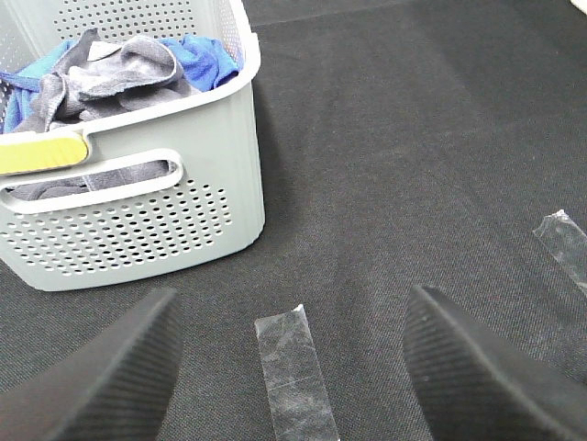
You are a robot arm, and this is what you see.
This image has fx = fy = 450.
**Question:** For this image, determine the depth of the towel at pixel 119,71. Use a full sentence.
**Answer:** The depth of the towel at pixel 119,71 is 0.461m.

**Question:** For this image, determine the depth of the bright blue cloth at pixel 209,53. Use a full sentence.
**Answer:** The depth of the bright blue cloth at pixel 209,53 is 0.510m.

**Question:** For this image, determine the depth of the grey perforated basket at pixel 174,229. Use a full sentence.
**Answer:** The depth of the grey perforated basket at pixel 174,229 is 0.374m.

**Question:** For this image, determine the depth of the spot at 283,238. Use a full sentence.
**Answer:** The depth of the spot at 283,238 is 0.445m.

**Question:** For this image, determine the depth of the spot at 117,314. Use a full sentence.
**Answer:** The depth of the spot at 117,314 is 0.400m.

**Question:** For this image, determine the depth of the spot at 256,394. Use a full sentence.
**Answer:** The depth of the spot at 256,394 is 0.349m.

